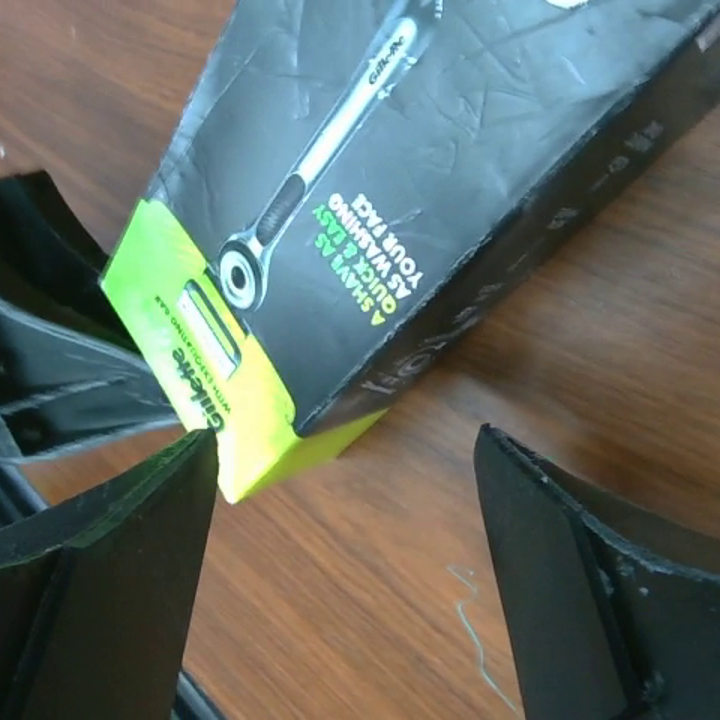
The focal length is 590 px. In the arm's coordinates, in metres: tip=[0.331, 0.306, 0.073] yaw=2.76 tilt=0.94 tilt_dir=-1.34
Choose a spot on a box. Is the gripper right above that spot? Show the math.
Box: pixel (377, 164)
Going straight down, the gripper lands at: (459, 400)
Error right in the picture ≈ 0.006 m (as if seen from straight overhead; perspective puts the point's pixel left of the landing spot)
Error up in the picture ≈ 0.067 m
Picture right, in the arm's axes = (cos(yaw), sin(yaw)) = (cos(2.76), sin(2.76)) = (-0.928, 0.372)
Picture up, in the arm's axes = (-sin(yaw), cos(yaw)) = (-0.372, -0.928)
Move = error right * picture right + error up * picture up = 0.006 * (-0.928, 0.372) + 0.067 * (-0.372, -0.928) = (-0.030, -0.060) m
Goal = tip + move = (0.331, 0.306) + (-0.030, -0.060) = (0.301, 0.246) m
Distance to move = sqrt((-0.030)^2 + (-0.060)^2) = 0.067 m
Lined up (within 0.02 m)? 0.067 >= 0.02, so no
